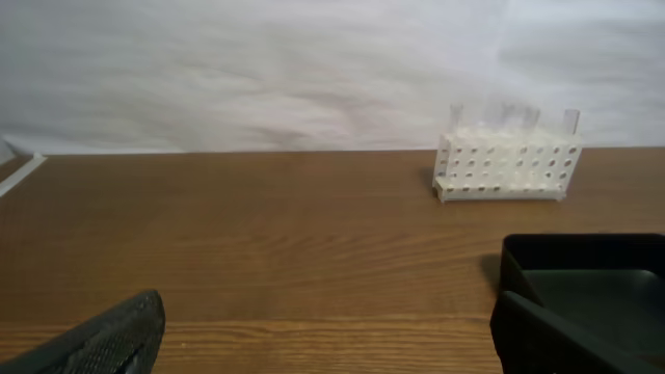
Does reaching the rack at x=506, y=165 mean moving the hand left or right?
right
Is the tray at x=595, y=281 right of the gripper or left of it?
right
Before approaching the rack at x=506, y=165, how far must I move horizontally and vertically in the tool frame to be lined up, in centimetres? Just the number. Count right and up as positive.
[23.5, -10.1]
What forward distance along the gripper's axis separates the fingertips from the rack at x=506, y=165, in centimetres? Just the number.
35.8
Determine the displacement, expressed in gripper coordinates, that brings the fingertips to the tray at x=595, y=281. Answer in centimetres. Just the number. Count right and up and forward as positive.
[26.6, -15.9, 19.6]
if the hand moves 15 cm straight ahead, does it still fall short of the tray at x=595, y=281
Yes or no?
yes
